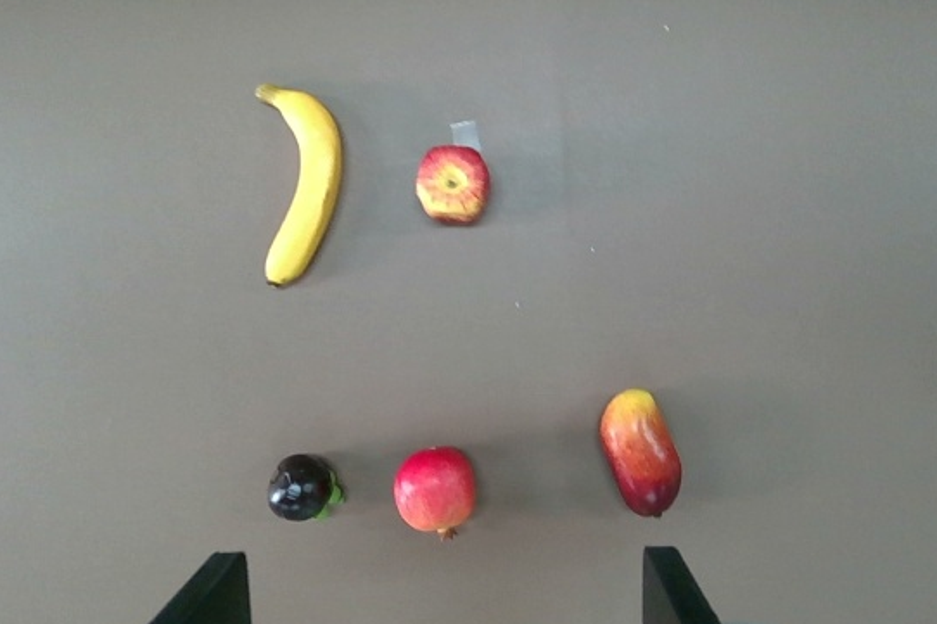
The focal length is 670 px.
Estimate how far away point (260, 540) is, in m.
0.69
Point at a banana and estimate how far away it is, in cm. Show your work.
Pixel: (312, 123)
Edges: (297, 90), (306, 268)
Size in pixels = sqrt((306 - 297)**2 + (268 - 90)**2) = 178 px
Real size ~ 16.7 cm
Distance = focal length * real size / size in pixels = 670 * 16.7 / 178 = 62.9 cm
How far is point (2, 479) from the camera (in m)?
0.69
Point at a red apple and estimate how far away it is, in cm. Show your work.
Pixel: (455, 178)
Edges: (453, 146), (453, 223)
Size in pixels = 223 - 146 = 77 px
Real size ~ 6.8 cm
Distance = focal length * real size / size in pixels = 670 * 6.8 / 77 = 59.2 cm
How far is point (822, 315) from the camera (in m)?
0.64
